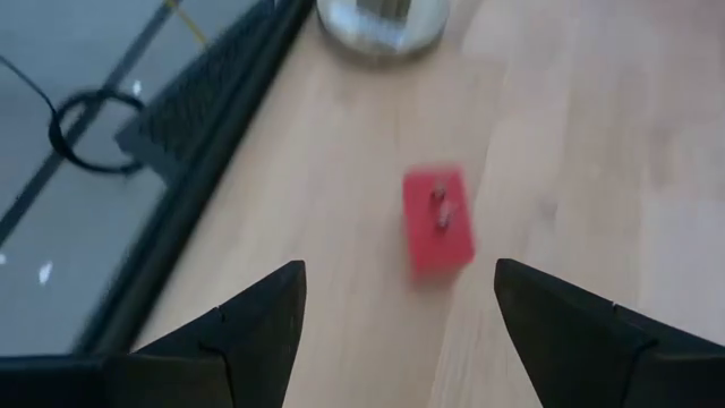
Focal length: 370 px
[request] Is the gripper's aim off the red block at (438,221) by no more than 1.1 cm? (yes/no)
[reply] no
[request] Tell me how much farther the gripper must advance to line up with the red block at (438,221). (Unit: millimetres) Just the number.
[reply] 51
